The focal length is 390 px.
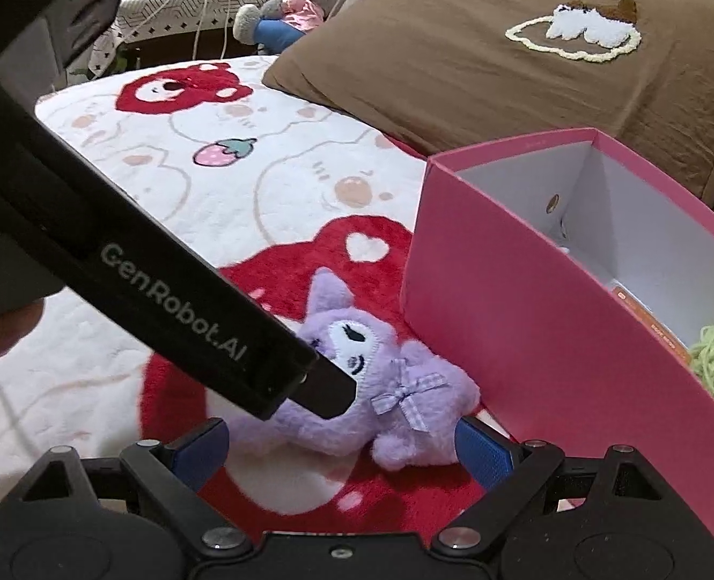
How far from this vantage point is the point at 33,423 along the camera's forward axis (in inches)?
6.10

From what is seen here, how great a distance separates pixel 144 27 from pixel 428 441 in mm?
1267

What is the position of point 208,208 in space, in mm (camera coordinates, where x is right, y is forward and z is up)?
(-123, 318, 71)

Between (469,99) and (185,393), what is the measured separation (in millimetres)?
365

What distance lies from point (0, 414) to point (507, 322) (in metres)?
0.27

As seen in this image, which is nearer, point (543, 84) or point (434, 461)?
point (434, 461)

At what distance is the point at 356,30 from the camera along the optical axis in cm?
48.0

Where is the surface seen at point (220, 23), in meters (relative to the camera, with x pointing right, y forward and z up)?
(-0.389, 0.962, 0.813)

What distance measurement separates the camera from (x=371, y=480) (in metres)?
0.17

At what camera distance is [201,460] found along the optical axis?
100mm

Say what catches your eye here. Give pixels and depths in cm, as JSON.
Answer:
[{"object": "pink box", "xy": [530, 347], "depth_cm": 16.2}, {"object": "brown pillow", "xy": [503, 95], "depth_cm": 34.4}]

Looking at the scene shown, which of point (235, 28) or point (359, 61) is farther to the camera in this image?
point (235, 28)

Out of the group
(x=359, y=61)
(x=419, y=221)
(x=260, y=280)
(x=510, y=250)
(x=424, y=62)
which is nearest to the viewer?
(x=510, y=250)

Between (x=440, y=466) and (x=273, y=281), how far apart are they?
0.516 ft

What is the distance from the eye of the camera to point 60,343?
0.20 m

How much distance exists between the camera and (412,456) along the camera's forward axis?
0.548ft

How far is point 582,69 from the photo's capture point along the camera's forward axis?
293 millimetres

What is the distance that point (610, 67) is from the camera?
0.904 ft
